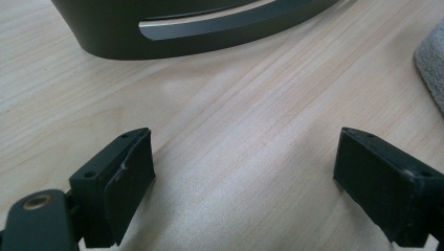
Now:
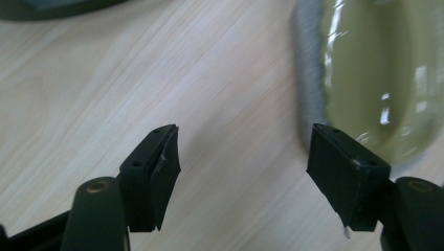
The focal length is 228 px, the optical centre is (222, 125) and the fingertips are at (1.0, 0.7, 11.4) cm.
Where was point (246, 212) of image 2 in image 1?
out of view
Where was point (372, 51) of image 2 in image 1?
out of view
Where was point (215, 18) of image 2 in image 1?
[325, 63]
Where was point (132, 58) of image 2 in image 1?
[232, 94]
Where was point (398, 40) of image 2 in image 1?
out of view
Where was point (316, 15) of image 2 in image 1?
out of view
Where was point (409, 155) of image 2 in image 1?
out of view
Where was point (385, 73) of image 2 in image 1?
out of view
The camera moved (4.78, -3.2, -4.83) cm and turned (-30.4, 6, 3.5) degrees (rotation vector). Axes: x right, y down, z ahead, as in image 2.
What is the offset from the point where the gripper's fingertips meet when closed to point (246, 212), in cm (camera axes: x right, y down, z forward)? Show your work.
Match in image 1: out of view, so can't triangulate
Estimated depth ≈ 15.4 cm
Right of the camera = (x - centre x) * depth / focal length = (246 - 222) * 15.4 / 228 = 1.6 cm
Down from the camera = (y - centre y) * depth / focal length = (212 - 125) * 15.4 / 228 = 5.9 cm
Offset = (right, down, depth) - fingertips = (1.6, 5.9, 15.4) - (1.0, 0.7, 11.4) = (0.6, 5.2, 4.0) cm
If I closed now, would that point be between the fingertips? no
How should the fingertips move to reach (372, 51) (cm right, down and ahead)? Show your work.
Match in image 1: out of view, so can't triangulate
Estimated depth ≈ 13.1 cm
Right of the camera = (x - centre x) * depth / focal length = (372 - 222) * 13.1 / 228 = 8.6 cm
Down from the camera = (y - centre y) * depth / focal length = (51 - 125) * 13.1 / 228 = -4.3 cm
Offset = (right, down, depth) - fingertips = (8.6, -4.3, 13.1) - (1.0, 0.7, 11.4) = (7.6, -5.0, 1.7) cm
If I closed now, would that point be between the fingertips? no
